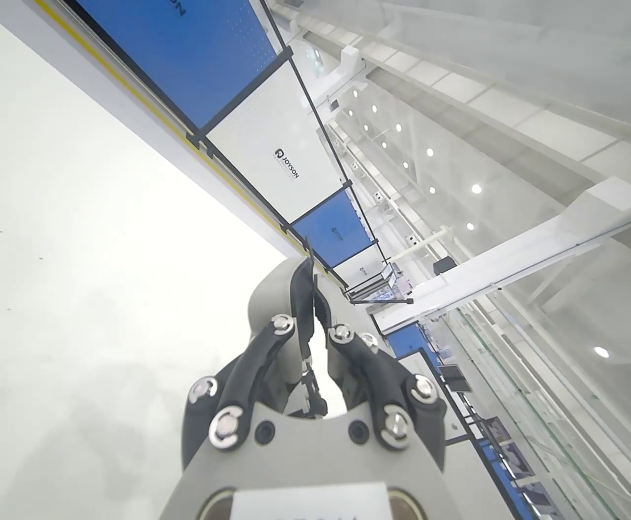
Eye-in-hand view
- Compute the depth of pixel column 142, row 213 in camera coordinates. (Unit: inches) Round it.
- Maybe 12 in.
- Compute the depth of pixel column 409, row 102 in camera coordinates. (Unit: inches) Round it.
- Maybe 197 in.
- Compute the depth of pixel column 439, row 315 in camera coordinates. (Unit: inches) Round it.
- Maybe 149 in.
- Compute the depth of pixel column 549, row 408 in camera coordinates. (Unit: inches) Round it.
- Maybe 154 in.
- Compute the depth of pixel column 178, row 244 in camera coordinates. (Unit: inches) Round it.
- Maybe 13 in.
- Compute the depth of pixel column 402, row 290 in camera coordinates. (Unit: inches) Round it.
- Maybe 163 in.
